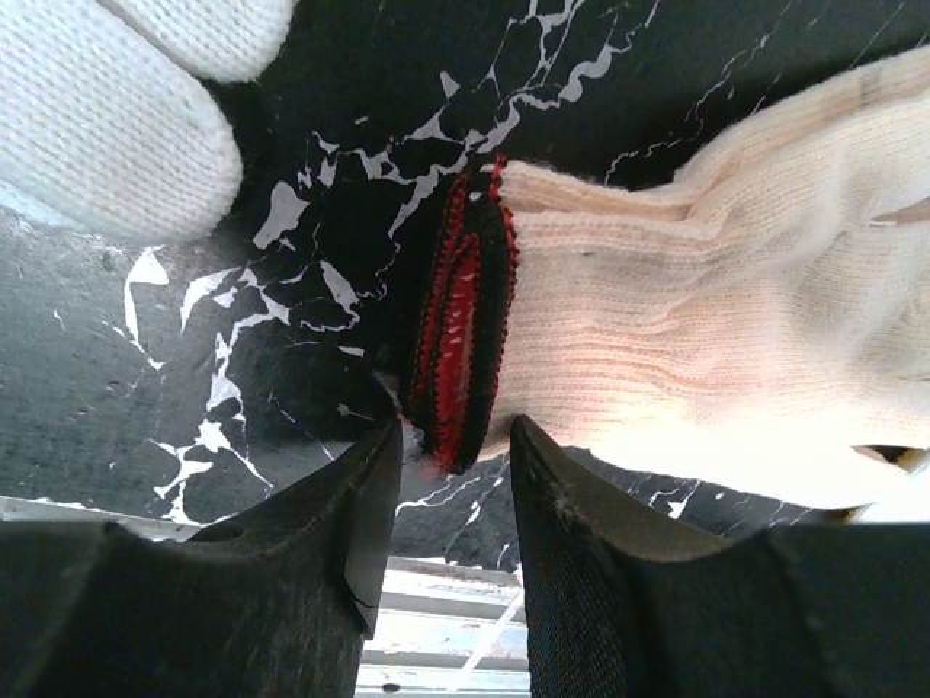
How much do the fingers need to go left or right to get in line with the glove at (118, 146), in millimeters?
left 53 millimetres

